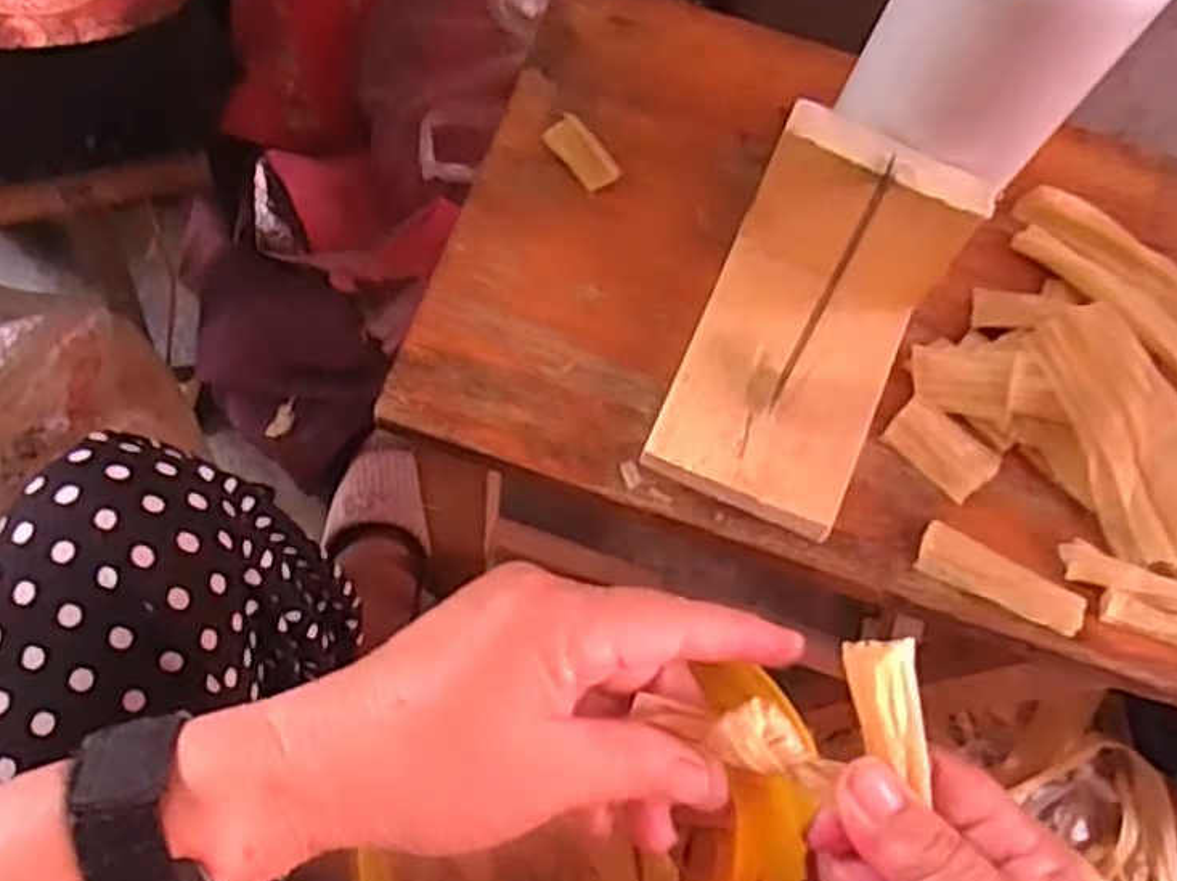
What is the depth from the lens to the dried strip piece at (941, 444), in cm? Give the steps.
Edge pixels: (898, 411), (986, 484)
True span across the view: about 4.5 cm
Span in pixels = sqrt((986 - 898)^2 + (484 - 411)^2) = 114 px
Focal length: about 1020 px
Depth = focal length * true span / span in pixels = 1020 * 4.5 / 114 = 40.3 cm
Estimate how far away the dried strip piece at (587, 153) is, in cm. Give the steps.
Edge pixels: (553, 123), (611, 186)
True span across the view: about 3.7 cm
Span in pixels = sqrt((611 - 553)^2 + (186 - 123)^2) = 86 px
Depth = focal length * true span / span in pixels = 1020 * 3.7 / 86 = 43.9 cm
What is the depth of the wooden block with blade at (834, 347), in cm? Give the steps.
Edge pixels: (903, 145), (728, 506)
True span across the view: about 14.7 cm
Span in pixels = sqrt((903 - 728)^2 + (506 - 145)^2) = 401 px
Depth = focal length * true span / span in pixels = 1020 * 14.7 / 401 = 37.4 cm
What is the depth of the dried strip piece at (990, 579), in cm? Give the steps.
Edge pixels: (919, 542), (1082, 628)
True span across the view: about 7.0 cm
Span in pixels = sqrt((1082 - 919)^2 + (628 - 542)^2) = 184 px
Depth = focal length * true span / span in pixels = 1020 * 7.0 / 184 = 38.8 cm
